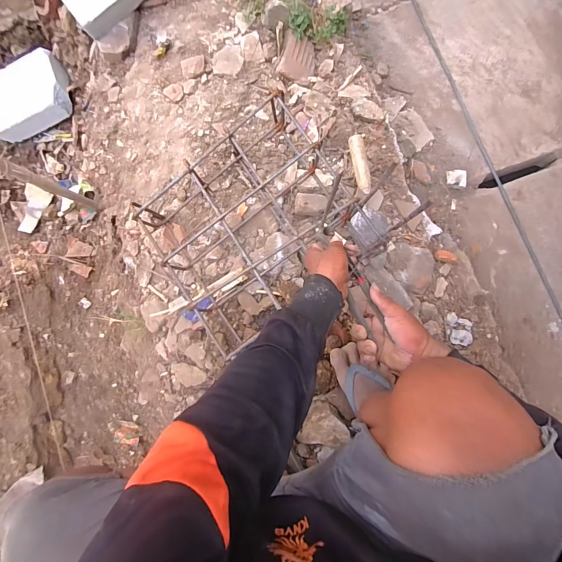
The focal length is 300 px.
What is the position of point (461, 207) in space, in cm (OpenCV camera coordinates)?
(50.8, -20.5, 85.6)

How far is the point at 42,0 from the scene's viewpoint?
0.891 metres

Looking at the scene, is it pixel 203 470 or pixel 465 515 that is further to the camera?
pixel 203 470

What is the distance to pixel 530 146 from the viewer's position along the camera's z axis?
2.770 ft

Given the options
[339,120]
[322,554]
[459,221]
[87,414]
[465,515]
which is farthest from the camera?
[87,414]

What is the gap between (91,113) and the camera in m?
0.907

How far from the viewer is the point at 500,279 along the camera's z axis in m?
0.819

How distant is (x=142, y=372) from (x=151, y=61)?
820 millimetres

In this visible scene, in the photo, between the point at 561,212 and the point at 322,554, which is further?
the point at 561,212

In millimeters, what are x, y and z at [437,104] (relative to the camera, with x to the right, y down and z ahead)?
(456, -515, 888)

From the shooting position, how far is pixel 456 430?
0.203m

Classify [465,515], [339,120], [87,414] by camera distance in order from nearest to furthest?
[465,515], [339,120], [87,414]

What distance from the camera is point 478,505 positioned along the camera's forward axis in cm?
17.8

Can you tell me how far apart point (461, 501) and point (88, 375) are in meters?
1.123

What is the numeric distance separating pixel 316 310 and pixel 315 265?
7.8 cm

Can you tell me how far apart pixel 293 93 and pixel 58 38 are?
0.858m

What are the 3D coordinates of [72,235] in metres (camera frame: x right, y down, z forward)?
(-0.733, -0.159, 1.072)

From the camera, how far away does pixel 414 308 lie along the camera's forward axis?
69.4 centimetres

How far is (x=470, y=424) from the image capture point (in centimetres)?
20.3

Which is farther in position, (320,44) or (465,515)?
(320,44)

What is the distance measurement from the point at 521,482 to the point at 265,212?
636 mm

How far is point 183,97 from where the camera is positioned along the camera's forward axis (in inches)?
30.57

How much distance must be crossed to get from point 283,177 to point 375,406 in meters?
0.579
